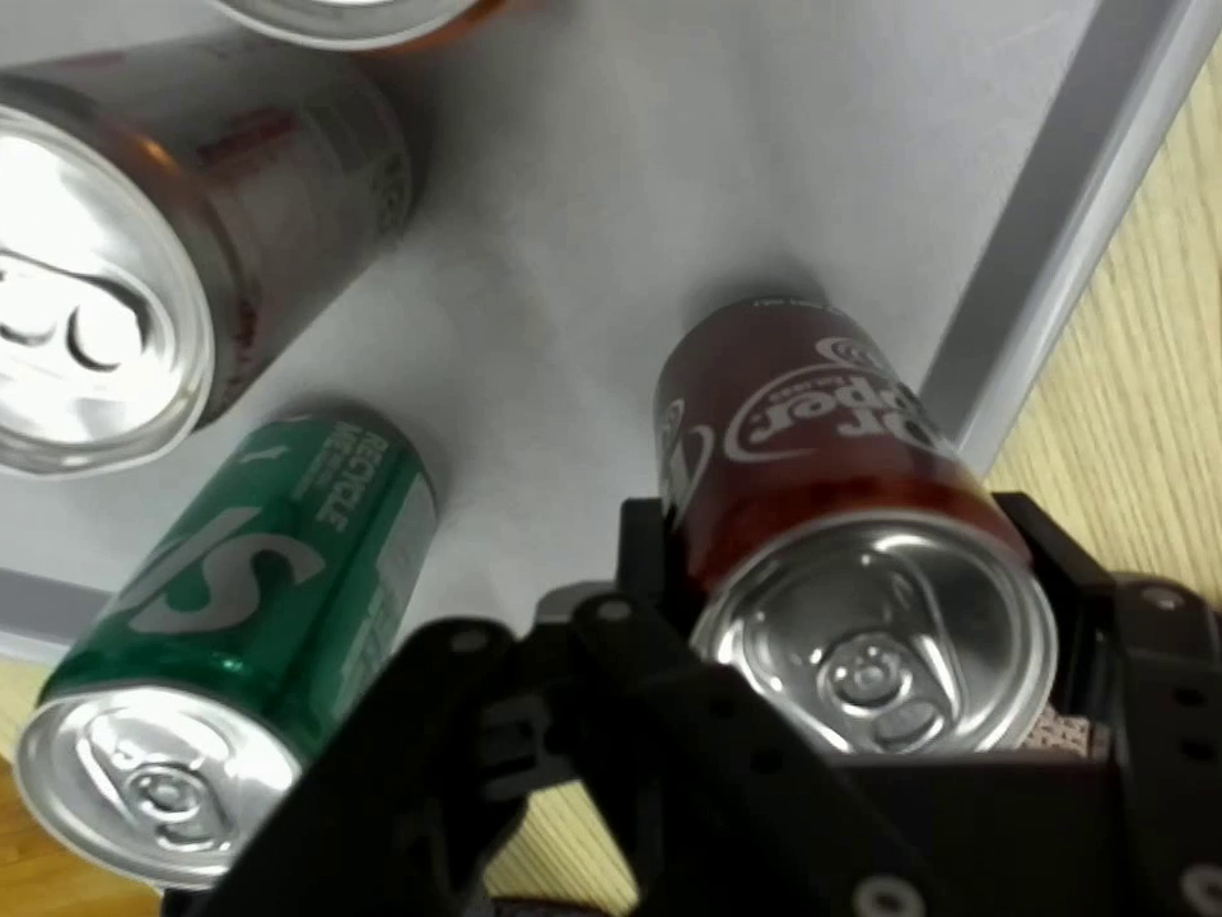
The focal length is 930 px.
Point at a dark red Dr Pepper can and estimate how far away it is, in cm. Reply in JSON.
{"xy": [877, 619], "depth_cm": 13.6}
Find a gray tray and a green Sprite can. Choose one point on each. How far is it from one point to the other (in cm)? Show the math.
Gray tray: at (695, 148), depth ~ 21.5 cm
Green Sprite can: at (197, 698), depth ~ 15.9 cm
Offset across the image ~ 14.2 cm
Depth offset = 21.5 - 15.9 = 5.6 cm
Total distance = sqrt(offset across the image**2 + depth offset**2) = sqrt(14.2**2 + 5.6**2) = 15.3 cm
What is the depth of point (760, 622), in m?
0.136
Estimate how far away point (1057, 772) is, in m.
0.092
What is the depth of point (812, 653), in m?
0.137
